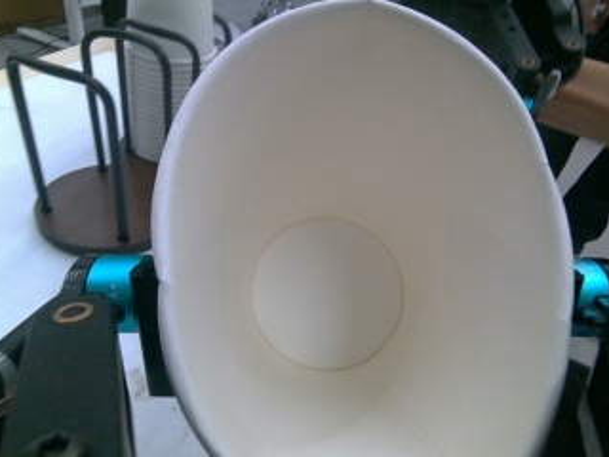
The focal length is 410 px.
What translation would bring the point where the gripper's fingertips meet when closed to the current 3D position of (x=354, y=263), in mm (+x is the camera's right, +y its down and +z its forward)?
(9, 4, 27)

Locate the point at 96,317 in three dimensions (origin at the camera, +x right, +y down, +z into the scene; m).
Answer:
(-0.036, 0.015, 0.070)

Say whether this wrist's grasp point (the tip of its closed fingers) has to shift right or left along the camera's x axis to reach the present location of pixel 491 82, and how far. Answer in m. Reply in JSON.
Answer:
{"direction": "right", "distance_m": 0.032}

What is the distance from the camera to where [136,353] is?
0.798 feet

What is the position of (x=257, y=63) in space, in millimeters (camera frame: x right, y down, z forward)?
(-10, -36, 90)

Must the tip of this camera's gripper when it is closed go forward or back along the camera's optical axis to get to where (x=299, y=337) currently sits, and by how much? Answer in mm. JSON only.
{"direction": "forward", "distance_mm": 23}

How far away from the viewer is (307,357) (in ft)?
0.44

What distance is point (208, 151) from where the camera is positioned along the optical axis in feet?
0.29

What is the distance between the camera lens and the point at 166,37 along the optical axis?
295 millimetres

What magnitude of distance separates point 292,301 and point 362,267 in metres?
0.03

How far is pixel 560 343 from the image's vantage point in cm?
7.7

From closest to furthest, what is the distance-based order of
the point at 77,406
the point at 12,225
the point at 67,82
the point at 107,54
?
the point at 77,406
the point at 12,225
the point at 67,82
the point at 107,54

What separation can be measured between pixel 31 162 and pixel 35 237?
0.06m

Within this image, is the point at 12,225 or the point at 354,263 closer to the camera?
the point at 354,263

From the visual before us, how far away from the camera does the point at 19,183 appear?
0.34 metres

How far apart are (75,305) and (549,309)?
8.9 centimetres

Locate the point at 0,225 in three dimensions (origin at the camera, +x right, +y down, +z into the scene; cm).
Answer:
(-22.4, -0.2, 29.9)

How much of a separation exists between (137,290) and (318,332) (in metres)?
0.07

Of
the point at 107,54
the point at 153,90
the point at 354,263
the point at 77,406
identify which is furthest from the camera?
the point at 107,54

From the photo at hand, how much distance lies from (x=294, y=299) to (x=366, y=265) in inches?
1.06

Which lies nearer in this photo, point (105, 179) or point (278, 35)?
point (278, 35)

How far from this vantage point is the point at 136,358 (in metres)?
0.24

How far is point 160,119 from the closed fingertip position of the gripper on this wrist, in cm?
28.5

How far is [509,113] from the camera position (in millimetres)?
88

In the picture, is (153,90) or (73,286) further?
(153,90)

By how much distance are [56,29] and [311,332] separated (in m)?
2.54

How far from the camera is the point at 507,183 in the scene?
92mm
